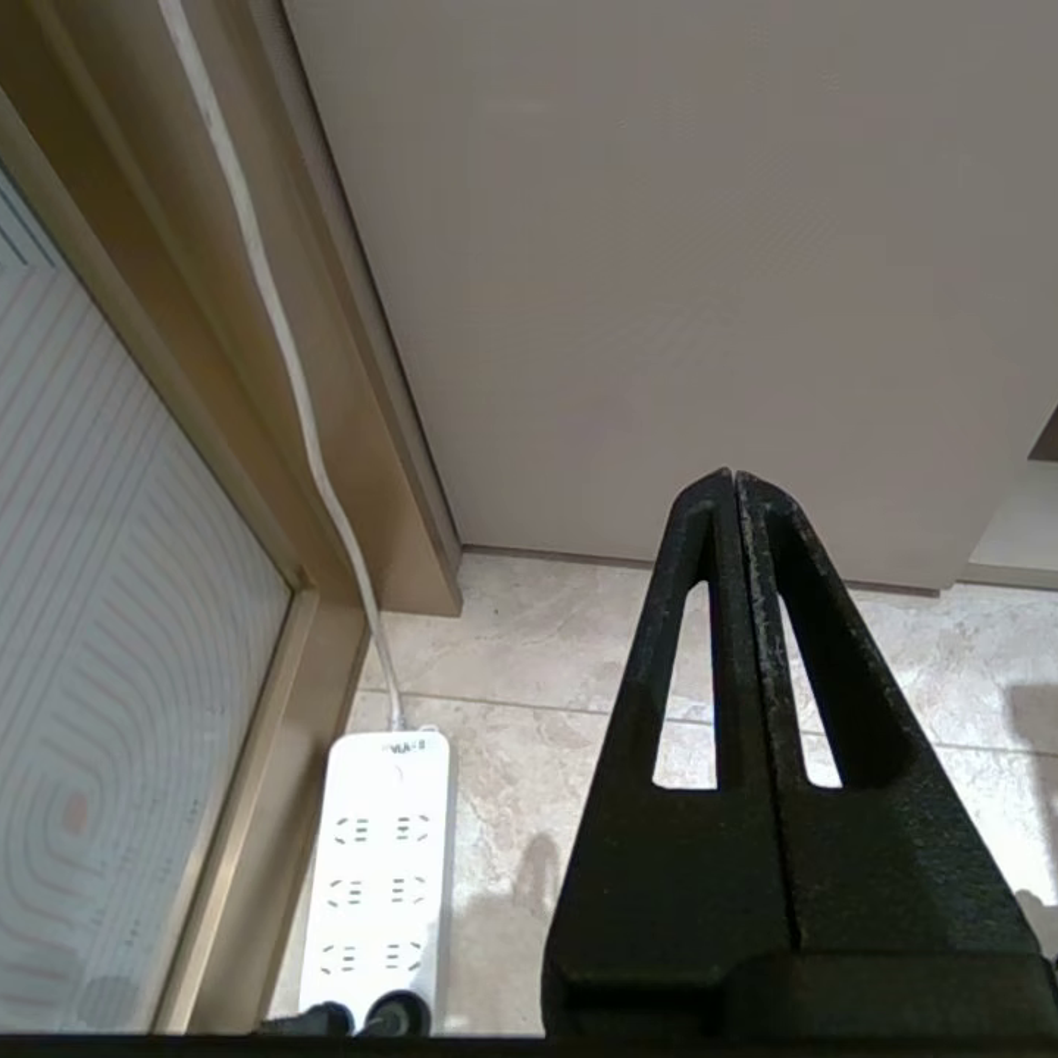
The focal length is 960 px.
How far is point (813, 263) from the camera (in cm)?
50.6
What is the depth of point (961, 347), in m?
0.547
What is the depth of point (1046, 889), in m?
0.694
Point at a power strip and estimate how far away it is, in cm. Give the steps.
Pixel: (387, 817)
Endpoints: (313, 875), (448, 885)
Apparent size = sqrt((448 - 313)^2 + (885 - 875)^2) = 135 px
True size: about 9.5 cm
Depth = focal length * true size / apparent size = 960 * 9.5 / 135 = 67.6 cm
